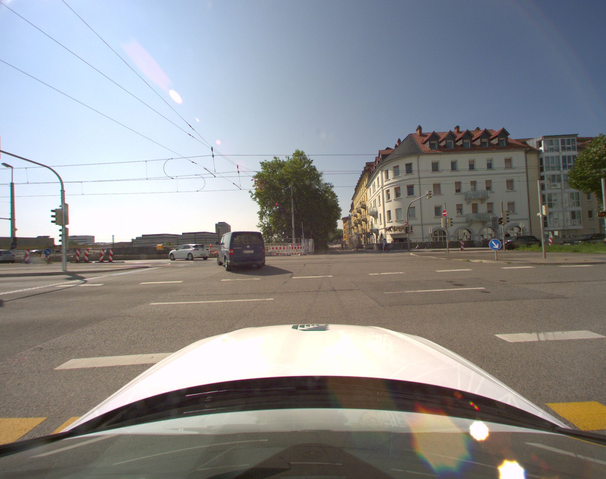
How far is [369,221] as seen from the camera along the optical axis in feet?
180

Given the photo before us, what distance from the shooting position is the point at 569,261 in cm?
1066

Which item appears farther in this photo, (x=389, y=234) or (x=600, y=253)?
(x=389, y=234)

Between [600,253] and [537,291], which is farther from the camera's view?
[600,253]

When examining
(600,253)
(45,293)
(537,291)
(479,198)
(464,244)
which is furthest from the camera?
(479,198)

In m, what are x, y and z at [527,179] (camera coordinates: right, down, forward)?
(33.54, -8.88, 34.54)

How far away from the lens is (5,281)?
10.0m

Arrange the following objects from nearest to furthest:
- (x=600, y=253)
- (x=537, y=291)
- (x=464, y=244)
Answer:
(x=537, y=291), (x=600, y=253), (x=464, y=244)

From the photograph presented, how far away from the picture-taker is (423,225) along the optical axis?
3445 cm

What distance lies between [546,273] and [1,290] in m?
19.5

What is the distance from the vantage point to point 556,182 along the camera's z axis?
3378cm

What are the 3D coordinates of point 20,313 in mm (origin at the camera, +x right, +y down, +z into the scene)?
(-6561, 1703, 5186)

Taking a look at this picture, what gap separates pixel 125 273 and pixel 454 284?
550 inches

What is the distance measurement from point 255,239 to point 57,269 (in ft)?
40.9

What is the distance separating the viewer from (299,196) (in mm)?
34603

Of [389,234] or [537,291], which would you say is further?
[389,234]

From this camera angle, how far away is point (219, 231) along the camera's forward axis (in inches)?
2274

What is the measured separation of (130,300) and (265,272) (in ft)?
16.8

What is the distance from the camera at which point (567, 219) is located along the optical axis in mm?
33669

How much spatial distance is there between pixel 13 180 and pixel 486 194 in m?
63.9

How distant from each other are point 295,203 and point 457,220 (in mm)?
24764

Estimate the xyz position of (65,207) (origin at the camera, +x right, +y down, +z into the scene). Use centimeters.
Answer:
(-1332, -165, 1248)

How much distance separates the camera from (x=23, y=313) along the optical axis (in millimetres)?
5190
